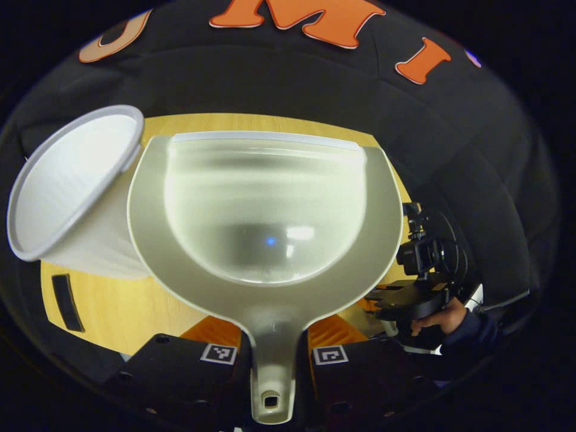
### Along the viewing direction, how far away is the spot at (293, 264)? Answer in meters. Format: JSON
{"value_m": 0.140}

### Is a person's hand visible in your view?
Yes, on the right side.

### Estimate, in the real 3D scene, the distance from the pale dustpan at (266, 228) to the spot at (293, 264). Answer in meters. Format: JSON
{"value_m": 0.038}

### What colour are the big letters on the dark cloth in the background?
Orange

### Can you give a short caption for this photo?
A gripper holds a pale dustpan above a wooden table with a white bin on it.

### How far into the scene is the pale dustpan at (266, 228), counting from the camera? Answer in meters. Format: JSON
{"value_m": 0.143}

